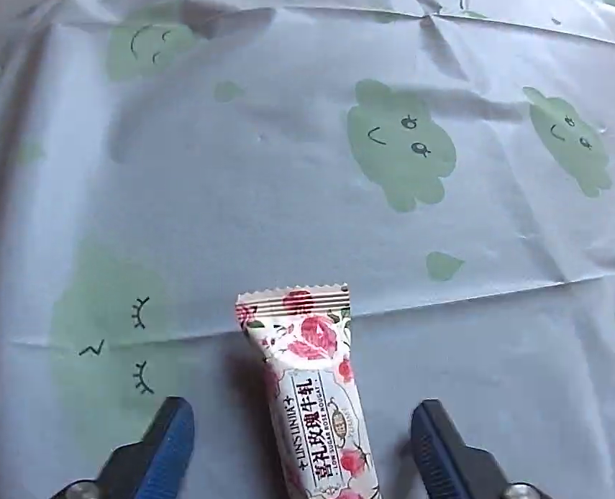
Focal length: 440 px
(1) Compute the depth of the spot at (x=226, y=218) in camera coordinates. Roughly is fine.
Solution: 6 inches.
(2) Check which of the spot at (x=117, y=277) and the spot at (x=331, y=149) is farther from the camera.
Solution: The spot at (x=331, y=149).
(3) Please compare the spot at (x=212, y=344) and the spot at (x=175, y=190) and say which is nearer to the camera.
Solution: The spot at (x=212, y=344).
